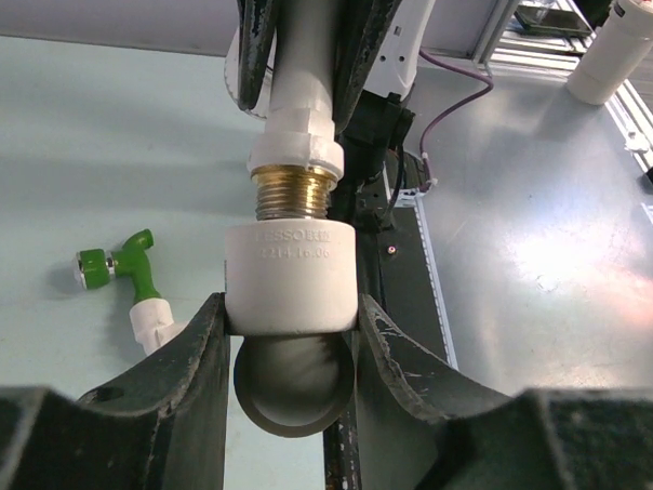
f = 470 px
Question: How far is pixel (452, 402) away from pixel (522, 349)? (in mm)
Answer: 494 millimeters

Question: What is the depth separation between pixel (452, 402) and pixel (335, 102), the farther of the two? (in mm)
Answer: 67 millimeters

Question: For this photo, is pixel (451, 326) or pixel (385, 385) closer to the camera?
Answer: Pixel (385, 385)

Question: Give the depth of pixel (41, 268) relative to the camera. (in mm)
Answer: 470 millimeters

